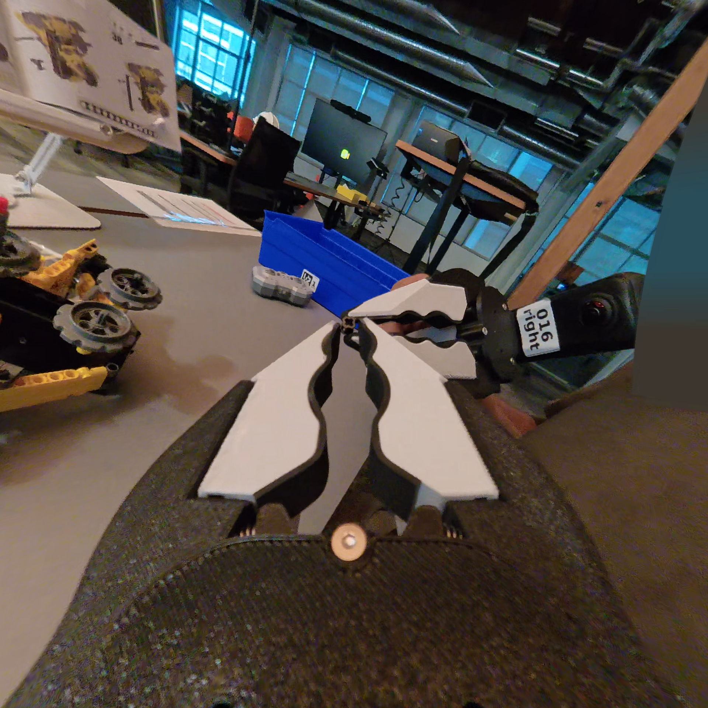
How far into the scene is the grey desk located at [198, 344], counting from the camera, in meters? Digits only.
0.341
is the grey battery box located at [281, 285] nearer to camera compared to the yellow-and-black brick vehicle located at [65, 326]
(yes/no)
no
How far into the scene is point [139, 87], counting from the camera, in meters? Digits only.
0.396
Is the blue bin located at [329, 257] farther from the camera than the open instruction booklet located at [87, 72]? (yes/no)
yes
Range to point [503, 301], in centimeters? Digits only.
23.7
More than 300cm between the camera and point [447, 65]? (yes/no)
yes
